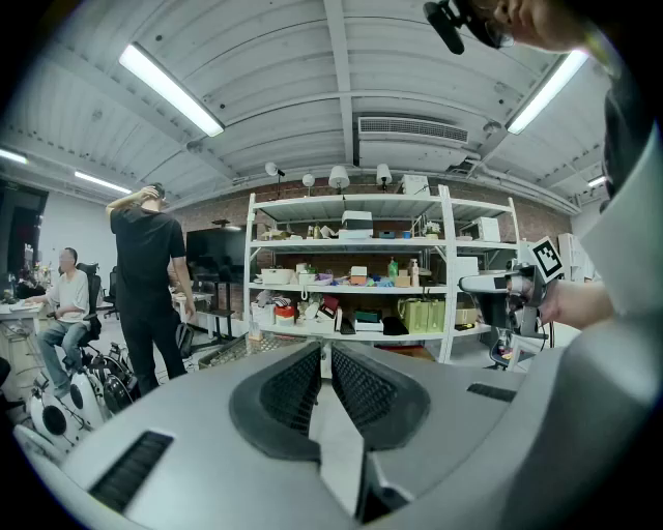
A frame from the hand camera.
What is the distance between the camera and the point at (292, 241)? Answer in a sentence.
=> In camera coordinates, the point at (292, 241) has a depth of 144.0 cm.
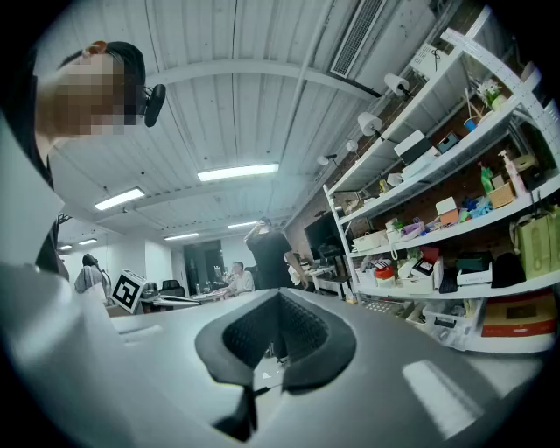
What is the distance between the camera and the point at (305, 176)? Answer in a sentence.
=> In camera coordinates, the point at (305, 176) has a depth of 297.0 cm.
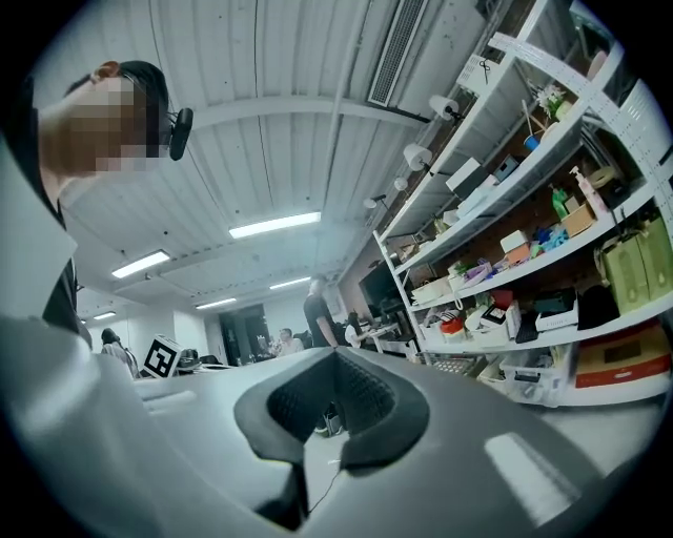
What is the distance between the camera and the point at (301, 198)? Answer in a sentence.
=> In camera coordinates, the point at (301, 198) has a depth of 216.0 cm.
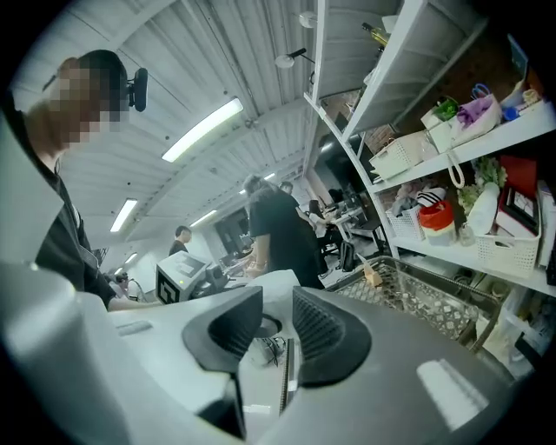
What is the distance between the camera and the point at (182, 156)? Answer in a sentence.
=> In camera coordinates, the point at (182, 156) has a depth of 184.0 cm.
